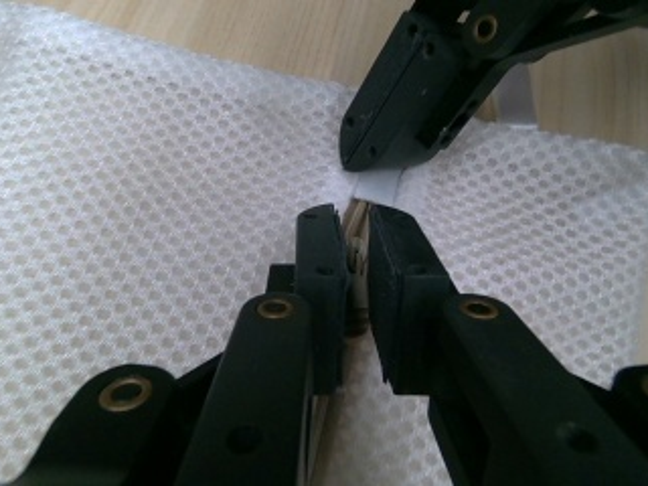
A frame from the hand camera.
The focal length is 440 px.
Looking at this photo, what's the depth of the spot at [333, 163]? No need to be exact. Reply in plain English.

The spot at [333, 163] sits about 13 cm away.

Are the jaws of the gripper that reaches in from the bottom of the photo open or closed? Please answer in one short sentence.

The jaws are closed, or very nearly so.

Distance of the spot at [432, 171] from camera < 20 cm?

yes

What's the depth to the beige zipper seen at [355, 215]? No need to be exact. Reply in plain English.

About 12 cm.

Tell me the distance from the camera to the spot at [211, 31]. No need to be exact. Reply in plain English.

Around 14 cm.

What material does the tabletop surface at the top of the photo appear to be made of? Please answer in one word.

Wood

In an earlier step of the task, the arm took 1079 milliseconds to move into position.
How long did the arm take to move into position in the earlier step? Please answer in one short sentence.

The arm took 1079 milliseconds to move into position.

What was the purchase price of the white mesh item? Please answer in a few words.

Cannot be determined from the photo.

